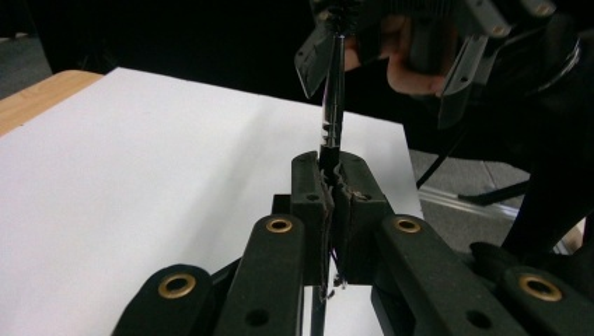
From the viewpoint of this photo, pixel (7, 168) is 31.6 centimetres away.
Depth-wise, pixel (27, 44) exceeds the pen at (332, 111) by 180.9 centimetres.
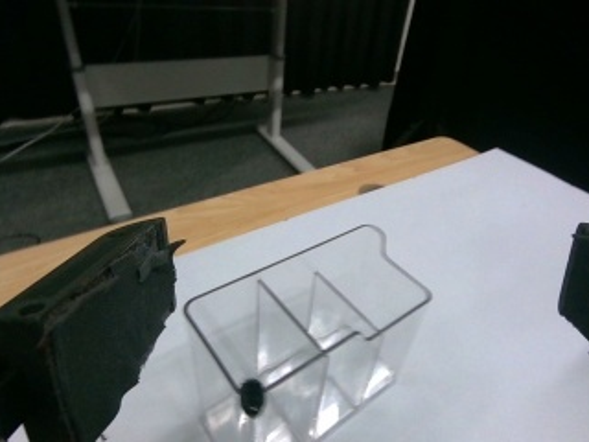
From the viewpoint of this photo, the organiser at (317, 323) is 24.9 centimetres away.
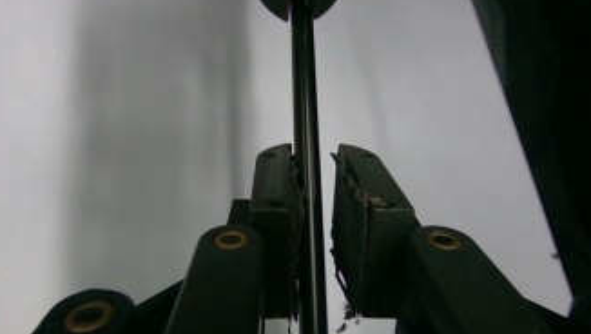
From the viewpoint of this photo, pixel (303, 285) is 8.4 centimetres away.
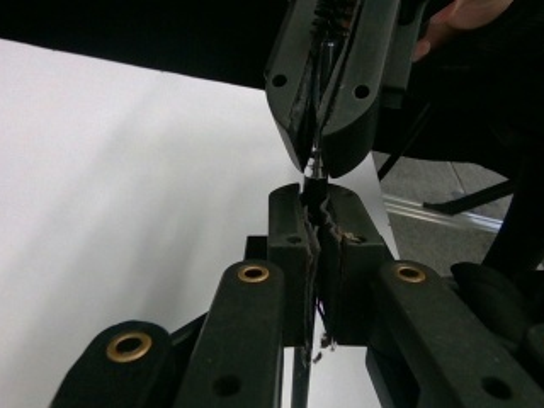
From the viewpoint of this photo, pixel (99, 288) is 22.5 centimetres away.
